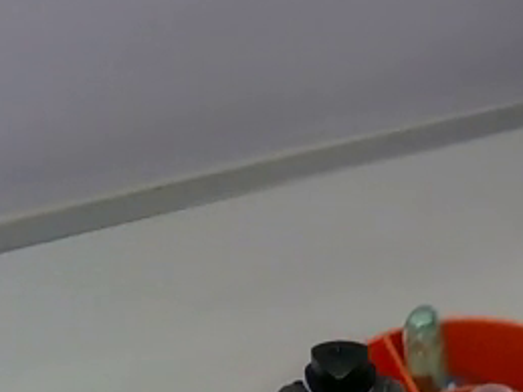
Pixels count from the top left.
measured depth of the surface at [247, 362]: 16in
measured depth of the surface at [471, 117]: 20in
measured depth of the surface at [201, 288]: 17in
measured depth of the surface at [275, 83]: 19in
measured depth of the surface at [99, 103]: 18in
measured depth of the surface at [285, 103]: 19in
